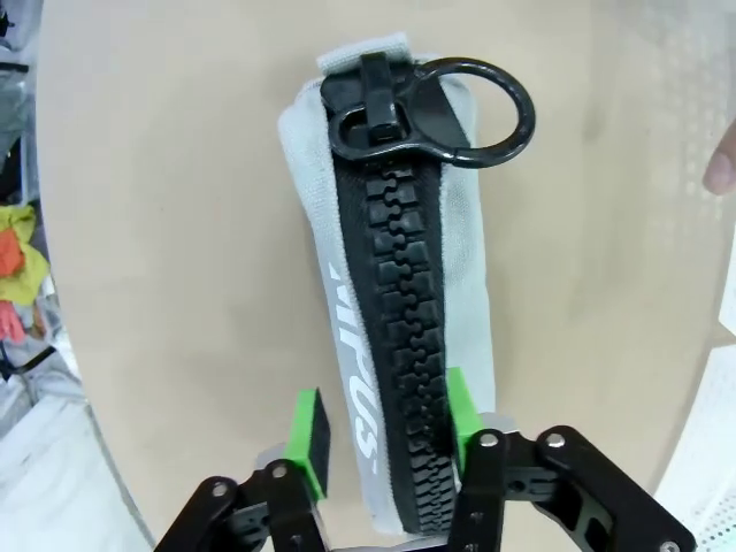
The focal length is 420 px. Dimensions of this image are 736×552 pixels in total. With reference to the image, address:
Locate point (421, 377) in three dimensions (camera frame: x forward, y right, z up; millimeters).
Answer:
(118, 15, -27)

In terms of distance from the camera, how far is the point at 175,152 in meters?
0.188

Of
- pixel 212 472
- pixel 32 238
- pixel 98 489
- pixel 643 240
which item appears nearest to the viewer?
pixel 643 240

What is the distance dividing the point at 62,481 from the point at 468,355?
4.956ft

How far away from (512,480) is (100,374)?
9.95 inches

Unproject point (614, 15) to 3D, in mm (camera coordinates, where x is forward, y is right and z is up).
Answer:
(161, 130, 141)

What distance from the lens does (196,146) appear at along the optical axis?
187 mm

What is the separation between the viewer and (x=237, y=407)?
0.237 m

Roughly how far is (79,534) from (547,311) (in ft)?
5.384

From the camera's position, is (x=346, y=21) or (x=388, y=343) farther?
(x=346, y=21)

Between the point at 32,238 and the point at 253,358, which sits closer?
the point at 253,358

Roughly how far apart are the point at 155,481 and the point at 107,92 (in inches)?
10.55

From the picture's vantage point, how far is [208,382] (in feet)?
0.758

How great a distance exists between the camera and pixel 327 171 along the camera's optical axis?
0.110 metres

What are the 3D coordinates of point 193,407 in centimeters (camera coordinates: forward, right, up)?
(23.8, -11.0, -7.8)

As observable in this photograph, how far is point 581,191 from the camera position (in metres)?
0.194

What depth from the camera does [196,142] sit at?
0.611ft

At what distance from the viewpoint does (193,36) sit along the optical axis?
0.168m

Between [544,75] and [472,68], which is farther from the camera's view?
[544,75]

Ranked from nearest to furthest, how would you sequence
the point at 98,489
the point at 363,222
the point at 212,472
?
the point at 363,222
the point at 212,472
the point at 98,489

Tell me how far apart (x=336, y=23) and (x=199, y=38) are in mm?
68

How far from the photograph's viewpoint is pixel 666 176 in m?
0.189

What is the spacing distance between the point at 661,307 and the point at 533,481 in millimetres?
188
